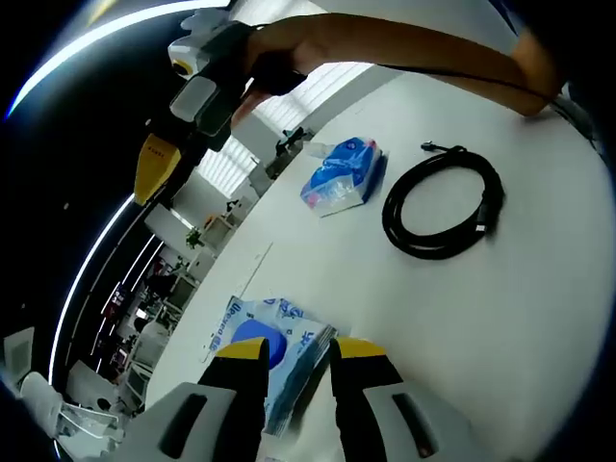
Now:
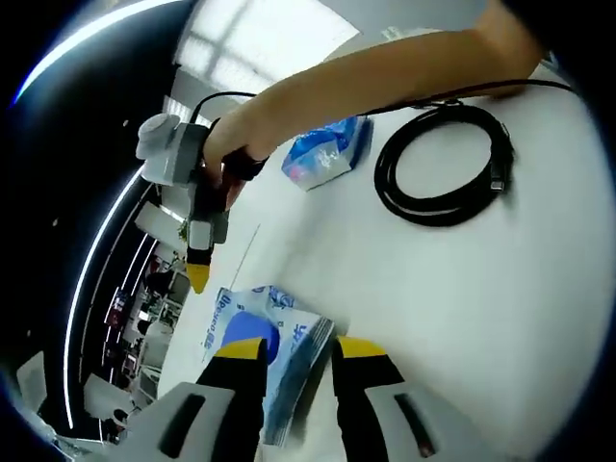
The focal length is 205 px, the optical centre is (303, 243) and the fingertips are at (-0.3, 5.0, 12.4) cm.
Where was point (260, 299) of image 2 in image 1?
[270, 310]
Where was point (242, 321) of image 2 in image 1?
[250, 328]
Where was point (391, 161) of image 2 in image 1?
[398, 200]
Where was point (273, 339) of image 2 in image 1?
[281, 344]
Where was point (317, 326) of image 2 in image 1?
[323, 333]
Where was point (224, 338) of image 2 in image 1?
[231, 341]
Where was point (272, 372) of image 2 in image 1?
[276, 373]
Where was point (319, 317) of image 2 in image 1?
[325, 325]
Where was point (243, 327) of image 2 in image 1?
[250, 333]
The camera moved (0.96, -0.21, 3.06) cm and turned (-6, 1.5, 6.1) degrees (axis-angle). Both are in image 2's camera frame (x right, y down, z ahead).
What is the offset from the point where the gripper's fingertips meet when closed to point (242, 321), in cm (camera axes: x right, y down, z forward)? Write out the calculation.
Same point in image 1: (250, 328)
Lens distortion: too large to triangulate
Depth ≈ 21.5 cm
Right of the camera ≈ -7.0 cm
Down from the camera ≈ 8.9 cm
From the fingertips = (right, down, depth) - fingertips = (-7.0, 8.9, 21.5) - (-0.3, 5.0, 12.4) = (-6.7, 3.9, 9.1) cm
Would closing now pinch that exact spot? no
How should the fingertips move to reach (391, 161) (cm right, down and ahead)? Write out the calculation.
Same point in image 1: (398, 200)
Lens distortion: too large to triangulate
Depth ≈ 17.4 cm
Right of the camera ≈ 8.6 cm
Down from the camera ≈ -8.1 cm
From the fingertips = (right, down, depth) - fingertips = (8.6, -8.1, 17.4) - (-0.3, 5.0, 12.4) = (8.9, -13.1, 5.0) cm
Would closing now pinch that exact spot? no
